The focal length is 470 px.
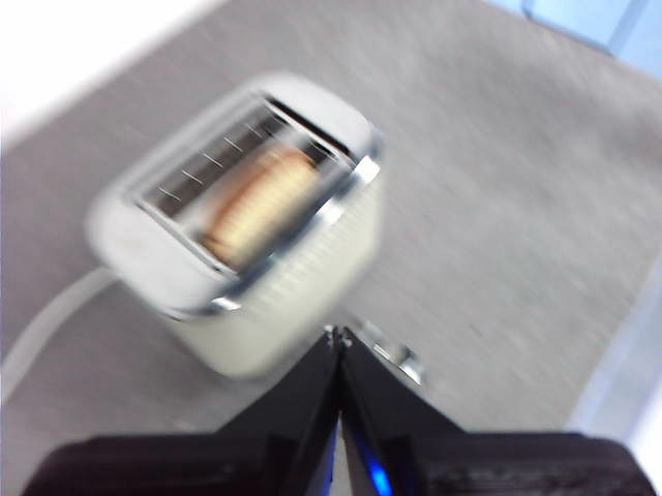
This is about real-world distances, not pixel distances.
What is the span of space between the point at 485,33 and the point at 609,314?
1.621 ft

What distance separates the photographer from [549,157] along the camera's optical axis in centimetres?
64.4

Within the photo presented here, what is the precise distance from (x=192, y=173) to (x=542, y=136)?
488 millimetres

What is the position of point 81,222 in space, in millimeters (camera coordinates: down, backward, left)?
(-33, -597, 326)

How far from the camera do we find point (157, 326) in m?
0.527

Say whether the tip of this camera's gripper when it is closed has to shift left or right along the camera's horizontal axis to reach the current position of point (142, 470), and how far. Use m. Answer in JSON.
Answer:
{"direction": "left", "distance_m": 0.022}

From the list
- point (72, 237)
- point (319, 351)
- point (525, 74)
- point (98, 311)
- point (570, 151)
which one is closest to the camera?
point (319, 351)

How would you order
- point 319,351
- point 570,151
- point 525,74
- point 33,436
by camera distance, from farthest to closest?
point 525,74, point 570,151, point 33,436, point 319,351

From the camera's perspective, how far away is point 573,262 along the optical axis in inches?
22.19

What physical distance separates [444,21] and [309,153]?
0.503 metres

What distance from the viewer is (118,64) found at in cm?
73.3

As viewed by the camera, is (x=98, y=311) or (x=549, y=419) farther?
(x=98, y=311)

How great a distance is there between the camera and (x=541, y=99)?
69.8 cm

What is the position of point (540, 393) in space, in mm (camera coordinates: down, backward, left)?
(150, -488, -208)

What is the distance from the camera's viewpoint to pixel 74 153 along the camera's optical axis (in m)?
0.650

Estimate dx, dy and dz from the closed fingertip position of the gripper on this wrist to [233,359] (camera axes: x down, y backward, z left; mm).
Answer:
(77, -307, 99)

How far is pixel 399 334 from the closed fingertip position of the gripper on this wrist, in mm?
401

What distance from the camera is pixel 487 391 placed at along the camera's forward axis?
490 millimetres

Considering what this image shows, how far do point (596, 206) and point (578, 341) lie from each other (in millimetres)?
191

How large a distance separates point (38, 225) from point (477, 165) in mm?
574

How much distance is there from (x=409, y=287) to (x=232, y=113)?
0.274 meters

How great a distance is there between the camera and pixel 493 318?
529mm

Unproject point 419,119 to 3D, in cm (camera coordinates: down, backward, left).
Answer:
(-18.8, -68.2, -11.7)

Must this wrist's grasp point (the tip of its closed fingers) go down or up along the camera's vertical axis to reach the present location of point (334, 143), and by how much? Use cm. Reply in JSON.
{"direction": "up", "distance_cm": 12.2}

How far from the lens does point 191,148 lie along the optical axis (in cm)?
42.2

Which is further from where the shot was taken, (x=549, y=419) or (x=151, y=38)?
(x=151, y=38)

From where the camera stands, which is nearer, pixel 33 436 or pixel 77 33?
pixel 33 436
